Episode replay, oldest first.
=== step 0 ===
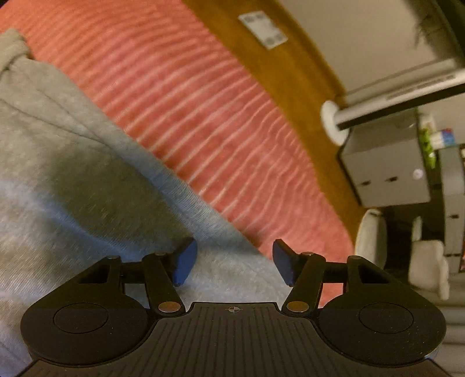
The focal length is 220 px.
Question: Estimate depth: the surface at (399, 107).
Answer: ~86.2 centimetres.

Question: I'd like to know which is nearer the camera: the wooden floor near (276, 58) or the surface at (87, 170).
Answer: The surface at (87, 170).

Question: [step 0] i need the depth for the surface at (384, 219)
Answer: ~129.3 centimetres.

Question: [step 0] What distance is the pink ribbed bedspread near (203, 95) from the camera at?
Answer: ~15.5 centimetres.

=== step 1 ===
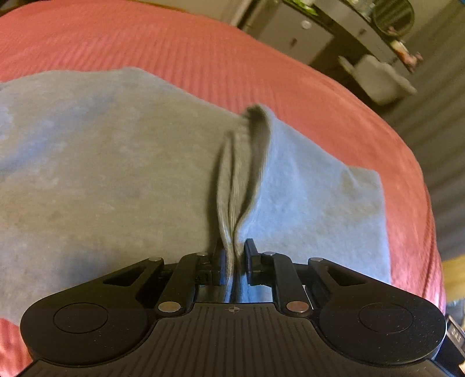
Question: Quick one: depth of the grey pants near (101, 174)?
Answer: ~15.0 centimetres.

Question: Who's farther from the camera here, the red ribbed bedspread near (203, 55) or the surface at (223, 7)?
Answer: The surface at (223, 7).

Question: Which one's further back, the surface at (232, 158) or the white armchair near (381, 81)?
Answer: The white armchair near (381, 81).

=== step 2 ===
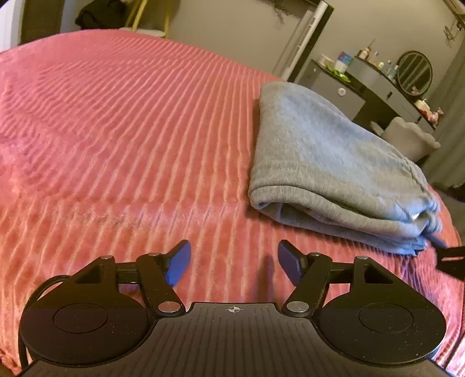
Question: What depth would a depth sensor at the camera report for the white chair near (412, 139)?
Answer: ~109.3 centimetres.

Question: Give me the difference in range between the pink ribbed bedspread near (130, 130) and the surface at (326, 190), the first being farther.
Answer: ~2.8 centimetres.

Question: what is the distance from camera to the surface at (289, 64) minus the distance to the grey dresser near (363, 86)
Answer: ~23.0 centimetres.

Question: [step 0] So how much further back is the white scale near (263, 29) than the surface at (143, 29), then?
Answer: ~91.0 centimetres.

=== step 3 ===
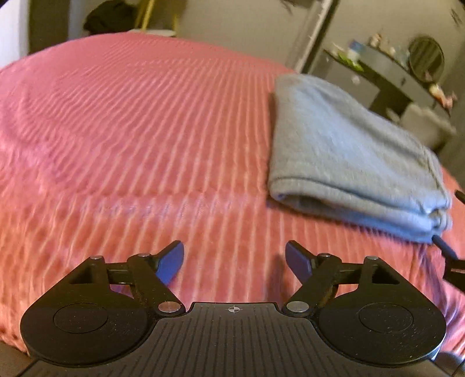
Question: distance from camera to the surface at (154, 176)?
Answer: ~18.0 centimetres.

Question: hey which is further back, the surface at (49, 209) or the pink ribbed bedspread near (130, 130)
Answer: The pink ribbed bedspread near (130, 130).

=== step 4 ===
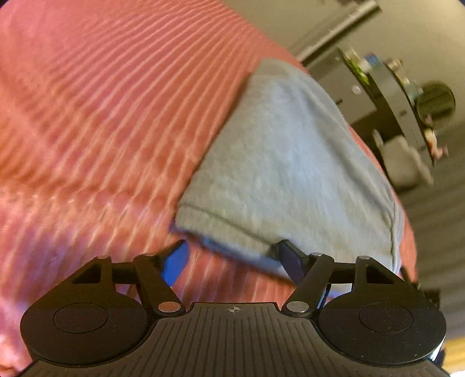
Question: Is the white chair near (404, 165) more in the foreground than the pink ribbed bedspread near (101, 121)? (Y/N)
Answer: N.

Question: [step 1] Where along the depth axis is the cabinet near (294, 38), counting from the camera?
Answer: ~111.2 centimetres.

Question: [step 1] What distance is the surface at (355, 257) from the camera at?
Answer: ~19.9 centimetres.

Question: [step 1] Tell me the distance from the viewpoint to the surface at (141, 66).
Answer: ~22.7 centimetres.

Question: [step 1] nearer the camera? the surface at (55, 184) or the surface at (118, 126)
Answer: The surface at (55, 184).

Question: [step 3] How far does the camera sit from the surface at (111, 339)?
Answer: ~4.2 centimetres.

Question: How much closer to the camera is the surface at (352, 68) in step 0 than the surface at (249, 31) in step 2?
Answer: 38.7 centimetres.

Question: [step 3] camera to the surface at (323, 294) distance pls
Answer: ~6.6 centimetres.

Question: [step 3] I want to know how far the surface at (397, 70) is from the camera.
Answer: ~102.0 centimetres.

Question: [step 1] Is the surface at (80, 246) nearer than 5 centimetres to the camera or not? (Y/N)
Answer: N.

